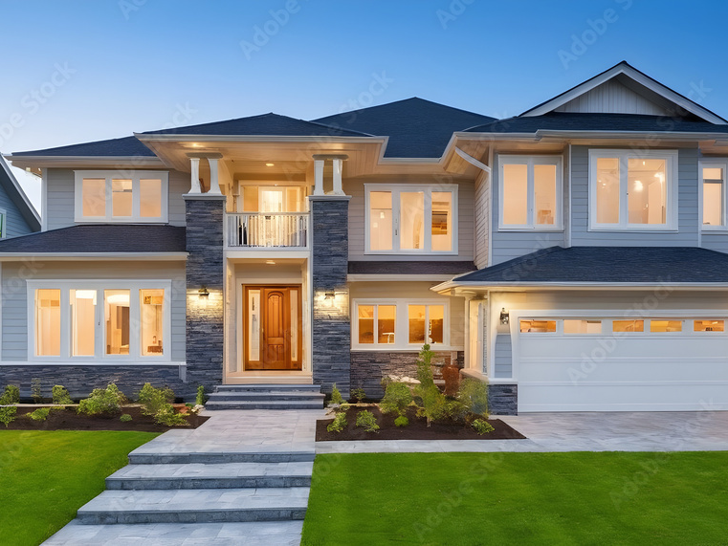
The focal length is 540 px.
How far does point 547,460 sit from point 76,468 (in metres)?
5.78

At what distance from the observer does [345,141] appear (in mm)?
10934

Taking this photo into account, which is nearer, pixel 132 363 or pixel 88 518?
pixel 88 518

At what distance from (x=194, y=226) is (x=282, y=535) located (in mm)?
7748

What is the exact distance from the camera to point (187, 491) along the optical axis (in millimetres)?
6222

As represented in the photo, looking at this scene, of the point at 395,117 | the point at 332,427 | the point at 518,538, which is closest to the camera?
the point at 518,538

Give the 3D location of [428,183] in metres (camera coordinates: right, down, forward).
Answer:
(1.57, -2.19, 13.21)

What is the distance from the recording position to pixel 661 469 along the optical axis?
20.9 ft

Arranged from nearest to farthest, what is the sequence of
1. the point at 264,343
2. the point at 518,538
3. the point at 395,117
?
1. the point at 518,538
2. the point at 264,343
3. the point at 395,117

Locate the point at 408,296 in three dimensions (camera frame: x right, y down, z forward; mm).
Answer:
(1059, 569, 12946)

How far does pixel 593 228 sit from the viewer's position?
11054 millimetres

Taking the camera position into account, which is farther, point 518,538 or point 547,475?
point 547,475

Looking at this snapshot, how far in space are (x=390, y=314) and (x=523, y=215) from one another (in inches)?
153

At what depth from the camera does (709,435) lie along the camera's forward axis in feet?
26.8

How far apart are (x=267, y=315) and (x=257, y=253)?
1995 mm

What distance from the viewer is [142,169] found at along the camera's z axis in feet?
43.1

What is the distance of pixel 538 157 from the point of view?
1120 cm

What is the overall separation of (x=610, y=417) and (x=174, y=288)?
930cm

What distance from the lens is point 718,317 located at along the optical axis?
10332 millimetres

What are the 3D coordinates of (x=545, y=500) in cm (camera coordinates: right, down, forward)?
(185, 231, 544)

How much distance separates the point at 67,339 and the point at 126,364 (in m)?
1.39

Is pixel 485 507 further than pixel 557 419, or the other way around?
pixel 557 419

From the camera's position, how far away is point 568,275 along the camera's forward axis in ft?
32.1
